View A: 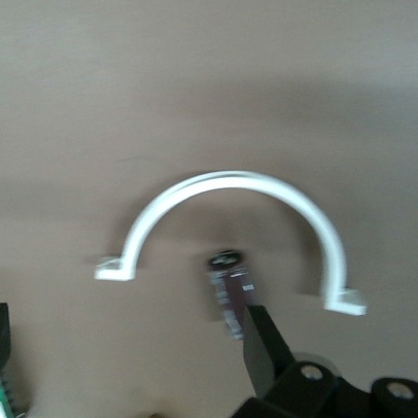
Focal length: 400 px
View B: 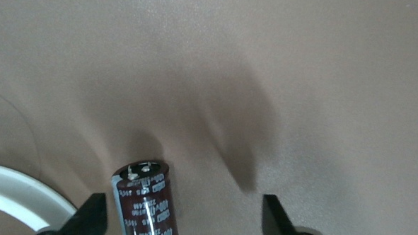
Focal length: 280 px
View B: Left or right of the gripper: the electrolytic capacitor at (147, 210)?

left

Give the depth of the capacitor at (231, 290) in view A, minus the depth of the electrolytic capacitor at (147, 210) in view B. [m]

0.158 metres

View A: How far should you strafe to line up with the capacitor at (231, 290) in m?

0.069 metres right

